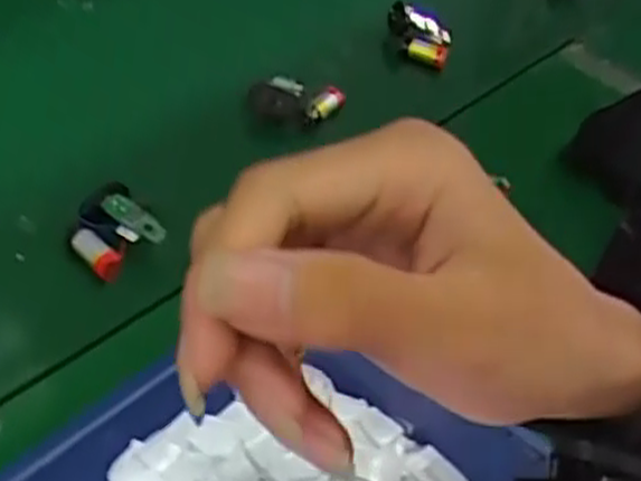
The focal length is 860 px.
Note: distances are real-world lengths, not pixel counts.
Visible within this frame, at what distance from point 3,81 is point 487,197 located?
0.549 metres

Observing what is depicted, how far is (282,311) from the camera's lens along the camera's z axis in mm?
173

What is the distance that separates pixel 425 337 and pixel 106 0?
750 mm

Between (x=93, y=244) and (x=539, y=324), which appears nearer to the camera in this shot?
(x=539, y=324)

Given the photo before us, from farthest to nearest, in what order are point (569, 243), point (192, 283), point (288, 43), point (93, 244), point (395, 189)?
point (288, 43), point (569, 243), point (93, 244), point (395, 189), point (192, 283)

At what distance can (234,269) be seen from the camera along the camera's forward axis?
6.69 inches

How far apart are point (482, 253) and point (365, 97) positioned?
54.4 cm

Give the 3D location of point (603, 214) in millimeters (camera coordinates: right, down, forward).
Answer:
(184, -17, 568)

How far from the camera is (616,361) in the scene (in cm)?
22.8

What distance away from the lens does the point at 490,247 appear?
0.663ft

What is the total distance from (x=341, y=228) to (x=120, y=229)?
0.988 ft

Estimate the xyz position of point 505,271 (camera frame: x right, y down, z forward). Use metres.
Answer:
(0.043, 0.007, 0.202)

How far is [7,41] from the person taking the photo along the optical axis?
2.088 feet

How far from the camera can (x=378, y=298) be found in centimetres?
18.0

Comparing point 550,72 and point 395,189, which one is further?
point 550,72

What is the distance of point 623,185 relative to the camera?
0.565 meters

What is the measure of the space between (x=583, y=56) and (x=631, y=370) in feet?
1.761

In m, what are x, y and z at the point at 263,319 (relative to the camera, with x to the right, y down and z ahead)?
(-0.011, 0.016, 0.172)

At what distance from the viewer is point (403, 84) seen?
2.316 ft

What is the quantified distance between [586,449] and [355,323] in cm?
11.1

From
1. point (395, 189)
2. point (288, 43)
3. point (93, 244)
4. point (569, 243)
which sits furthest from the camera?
point (288, 43)

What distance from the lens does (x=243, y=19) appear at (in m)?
0.728

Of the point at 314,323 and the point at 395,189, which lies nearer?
the point at 314,323
